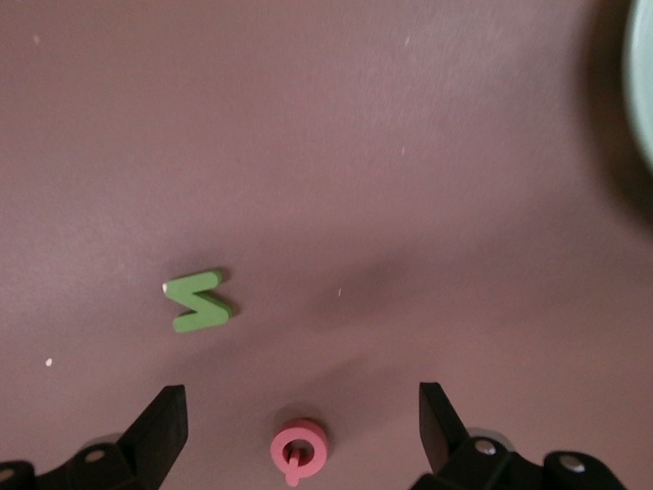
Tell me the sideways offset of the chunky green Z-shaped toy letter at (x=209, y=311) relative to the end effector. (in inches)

Left: 2.1 inches

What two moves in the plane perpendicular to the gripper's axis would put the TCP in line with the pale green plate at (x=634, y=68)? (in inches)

Right: 5.5 inches / up: 5.2 inches

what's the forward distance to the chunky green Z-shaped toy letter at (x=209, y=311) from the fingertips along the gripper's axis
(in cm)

5.2 centimeters

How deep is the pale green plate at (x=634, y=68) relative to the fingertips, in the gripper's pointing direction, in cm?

1.4 centimeters

